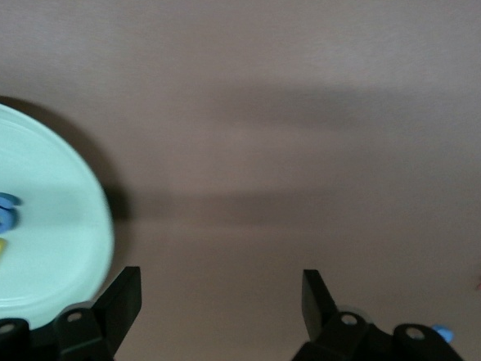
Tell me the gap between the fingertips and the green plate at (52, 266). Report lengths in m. 0.185m, roughly.
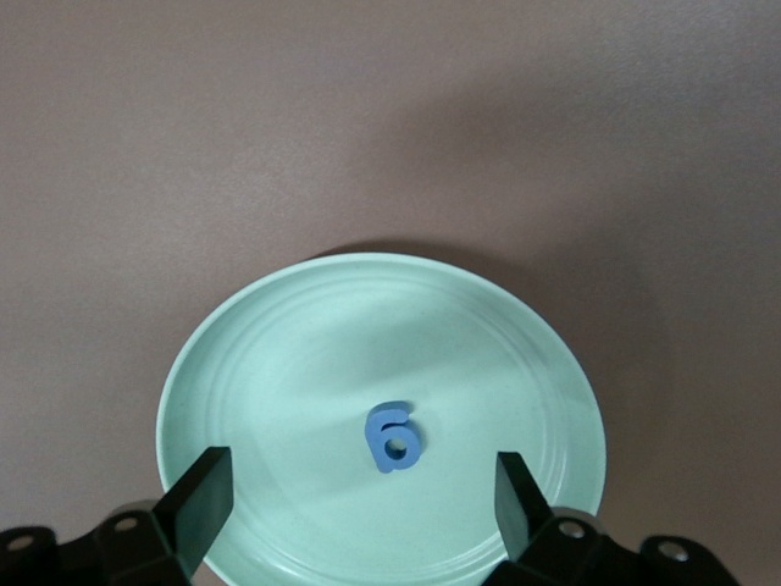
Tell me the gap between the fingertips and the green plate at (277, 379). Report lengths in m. 0.080m, roughly.
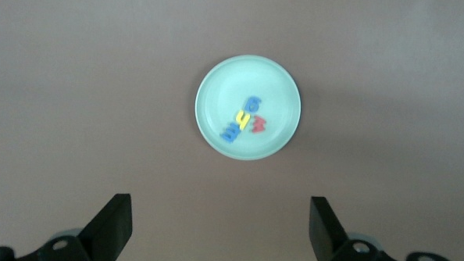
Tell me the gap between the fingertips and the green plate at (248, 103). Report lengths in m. 0.429m, roughly.
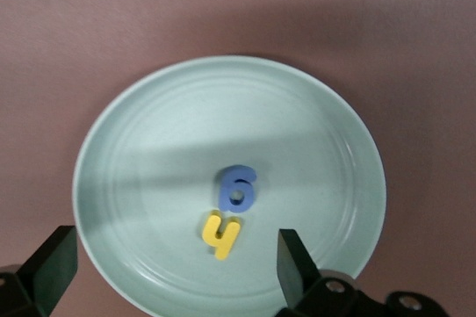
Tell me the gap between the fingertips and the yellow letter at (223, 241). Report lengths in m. 0.085m, roughly.
